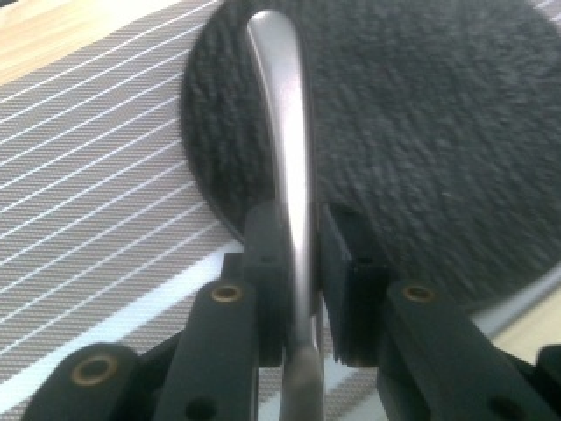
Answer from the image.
> For this image, determine the depth of the point at (x=106, y=304). (Unit: m) Format: JSON
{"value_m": 0.167}
> How far does the point at (x=460, y=214) sit from the silver utensil handle near (x=288, y=132) (m)? Format: JSON
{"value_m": 0.118}
> how much behind the point at (x=14, y=399) is the point at (x=55, y=256)
(Unit: m) Format: JSON
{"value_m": 0.023}
> How much more depth does the point at (x=214, y=188) have than the silver utensil handle near (x=288, y=132) (m)? Format: JSON
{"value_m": 0.070}
